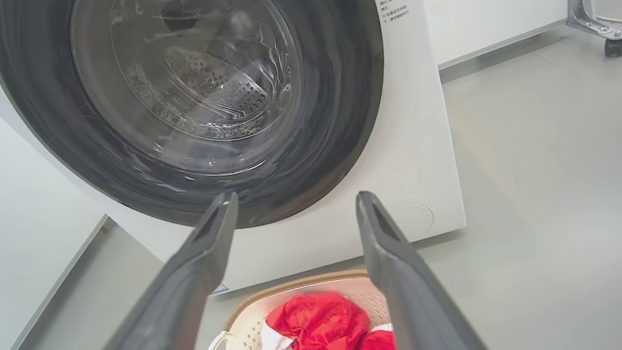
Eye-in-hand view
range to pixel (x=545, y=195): 23.7 inches.
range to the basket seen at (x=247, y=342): 19.0 inches.
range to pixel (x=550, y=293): 18.2 inches.
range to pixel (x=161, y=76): 17.7 inches.
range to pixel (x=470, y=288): 20.5 inches.
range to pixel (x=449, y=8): 37.7 inches.
